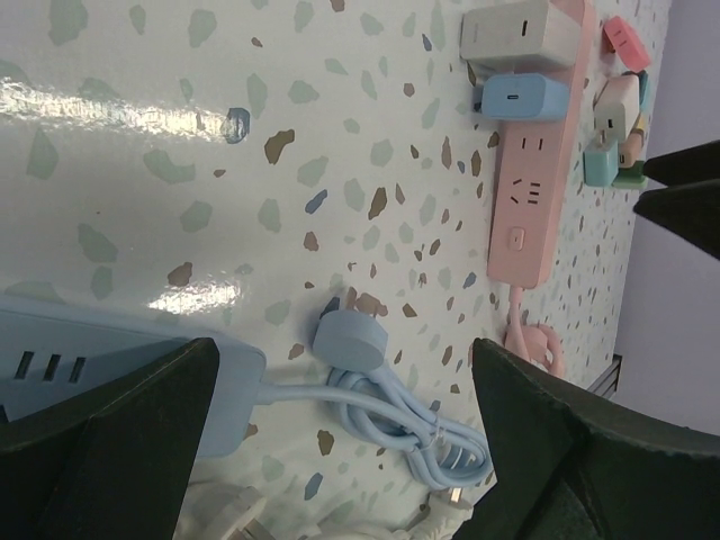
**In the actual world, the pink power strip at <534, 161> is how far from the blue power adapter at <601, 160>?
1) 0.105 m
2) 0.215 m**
2

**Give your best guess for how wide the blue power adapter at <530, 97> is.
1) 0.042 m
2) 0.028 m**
2

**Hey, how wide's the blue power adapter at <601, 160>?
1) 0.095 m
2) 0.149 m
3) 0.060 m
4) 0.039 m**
4

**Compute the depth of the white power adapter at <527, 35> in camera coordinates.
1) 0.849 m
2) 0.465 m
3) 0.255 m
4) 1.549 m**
3

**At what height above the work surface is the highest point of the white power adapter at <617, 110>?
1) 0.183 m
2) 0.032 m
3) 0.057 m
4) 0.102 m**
2

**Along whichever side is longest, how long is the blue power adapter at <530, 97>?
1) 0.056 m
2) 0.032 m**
1

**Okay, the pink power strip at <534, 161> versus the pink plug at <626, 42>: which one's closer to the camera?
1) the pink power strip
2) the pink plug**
1

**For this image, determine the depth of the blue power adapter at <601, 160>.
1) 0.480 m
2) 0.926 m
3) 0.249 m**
1

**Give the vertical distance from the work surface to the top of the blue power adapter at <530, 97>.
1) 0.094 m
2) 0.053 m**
2

